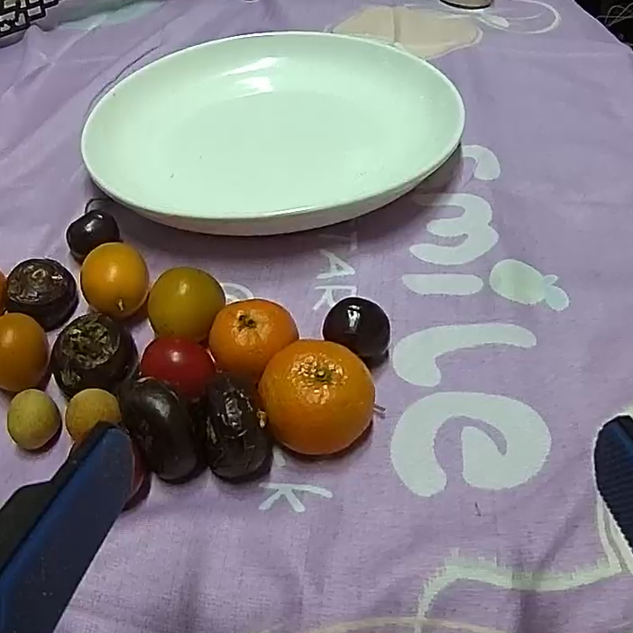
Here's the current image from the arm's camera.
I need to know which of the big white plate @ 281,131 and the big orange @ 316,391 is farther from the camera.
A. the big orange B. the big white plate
B. the big white plate

